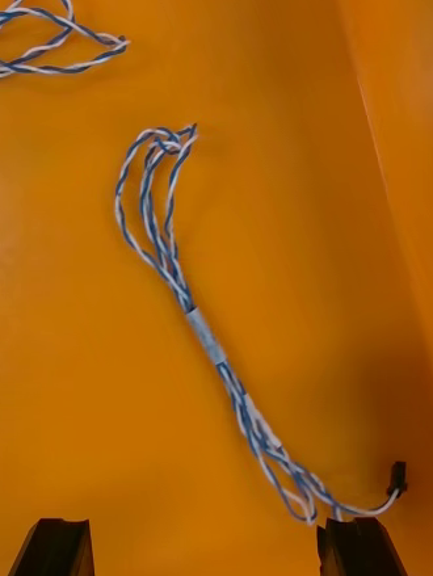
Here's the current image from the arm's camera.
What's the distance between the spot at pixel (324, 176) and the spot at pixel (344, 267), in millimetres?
31

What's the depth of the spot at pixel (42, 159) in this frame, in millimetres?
165

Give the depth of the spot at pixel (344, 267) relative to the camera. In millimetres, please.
175

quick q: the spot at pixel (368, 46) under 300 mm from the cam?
Yes

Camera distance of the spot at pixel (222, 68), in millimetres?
165

